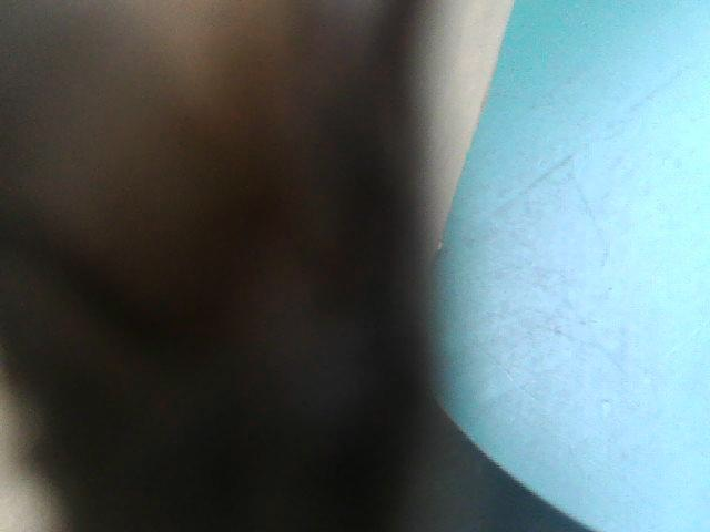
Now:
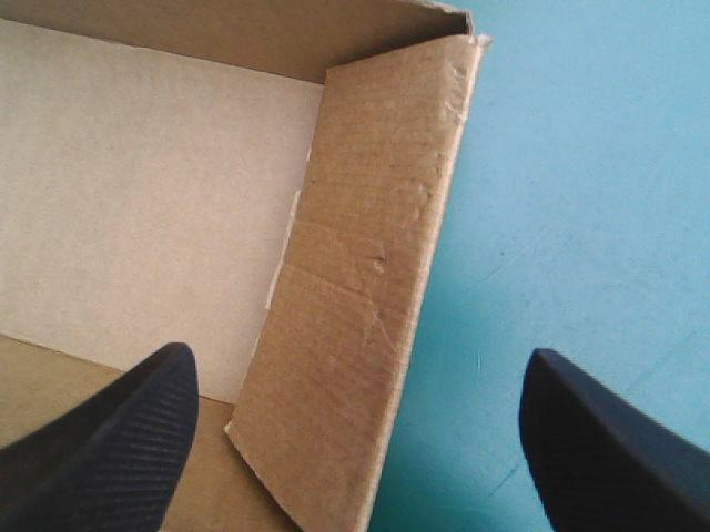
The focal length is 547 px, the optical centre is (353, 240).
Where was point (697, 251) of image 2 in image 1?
out of view
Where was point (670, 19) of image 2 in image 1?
out of view
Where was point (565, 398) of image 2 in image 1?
on the gripper
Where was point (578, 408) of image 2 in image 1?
on the gripper
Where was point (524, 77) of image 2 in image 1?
out of view
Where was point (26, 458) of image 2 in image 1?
on the gripper
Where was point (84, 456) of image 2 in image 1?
on the gripper
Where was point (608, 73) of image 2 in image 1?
out of view
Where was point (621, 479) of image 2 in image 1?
on the gripper
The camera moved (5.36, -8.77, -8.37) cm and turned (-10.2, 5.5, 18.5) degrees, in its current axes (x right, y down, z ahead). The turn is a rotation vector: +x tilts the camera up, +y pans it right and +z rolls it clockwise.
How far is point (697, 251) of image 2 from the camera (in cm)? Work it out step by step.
Match in image 1: out of view, so can't triangulate
Depth ≈ 26.4 cm
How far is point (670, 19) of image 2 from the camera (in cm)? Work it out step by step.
Match in image 1: out of view, so can't triangulate
Depth ≈ 27.5 cm
